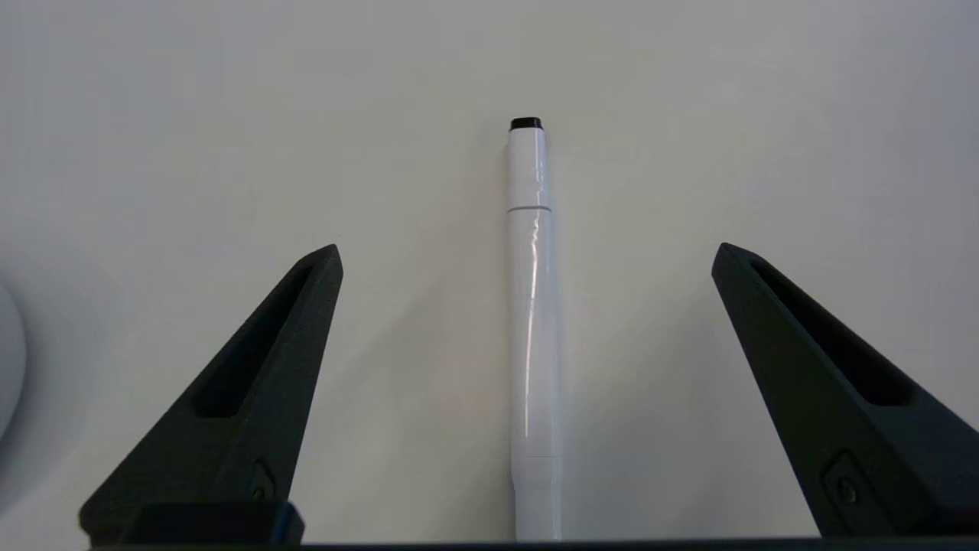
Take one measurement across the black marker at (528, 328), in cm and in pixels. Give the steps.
Real size ≈ 1.7 cm
Opposite edges: (510, 329), (561, 328)
Apparent size = √((561 − 510)² + (329 − 328)²) = 51 px
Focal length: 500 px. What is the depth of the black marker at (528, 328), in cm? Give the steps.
Depth = focal length × real size ÷ apparent size = 500 × 1.7 ÷ 51 = 16.7 cm
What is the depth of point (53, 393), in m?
0.176
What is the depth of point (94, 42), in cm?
21.8
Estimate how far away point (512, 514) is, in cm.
15.7
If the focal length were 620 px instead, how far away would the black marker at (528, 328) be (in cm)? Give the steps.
Depth = focal length × real size ÷ apparent size = 620 × 1.7 ÷ 51 = 20.7 cm
